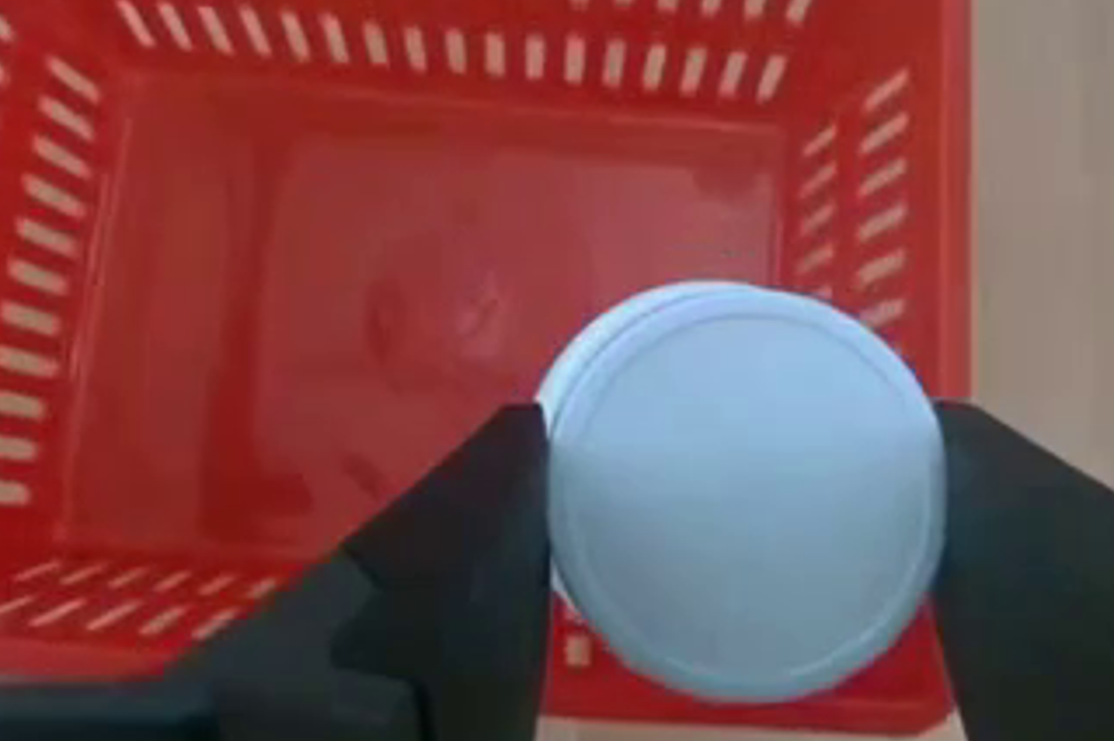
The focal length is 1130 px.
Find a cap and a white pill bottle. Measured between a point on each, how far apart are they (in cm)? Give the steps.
Cap: pixel (555, 509), depth ≈ 9.8 cm
White pill bottle: pixel (739, 492), depth ≈ 9.7 cm
Offset in the image plane ≈ 1.6 cm
Depth offset = 9.8 − 9.7 = 0.1 cm
Distance = √(offset in the image plane² + depth offset²) = √(1.6² + 0.1²) = 1.6 cm
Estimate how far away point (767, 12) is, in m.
0.181
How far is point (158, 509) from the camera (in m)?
0.193
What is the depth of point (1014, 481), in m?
0.087
